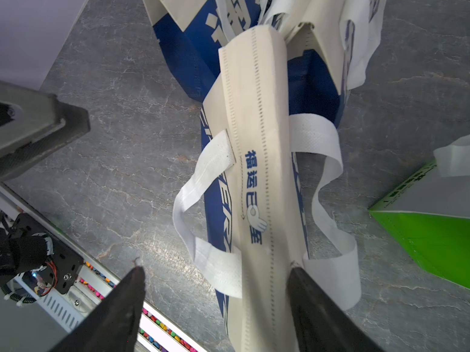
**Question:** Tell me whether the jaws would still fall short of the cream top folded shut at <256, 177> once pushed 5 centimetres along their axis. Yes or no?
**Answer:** no

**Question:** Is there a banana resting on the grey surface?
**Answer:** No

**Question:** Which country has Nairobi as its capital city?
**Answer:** Kenya

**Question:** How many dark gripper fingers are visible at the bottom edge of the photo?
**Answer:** Two

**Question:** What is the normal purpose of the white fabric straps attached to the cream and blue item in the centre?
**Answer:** Carrying it by hand

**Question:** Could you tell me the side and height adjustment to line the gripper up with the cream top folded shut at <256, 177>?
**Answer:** 2.2 centimetres to the right, 3.1 centimetres up

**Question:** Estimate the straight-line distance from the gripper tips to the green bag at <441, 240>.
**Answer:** 26.7 centimetres

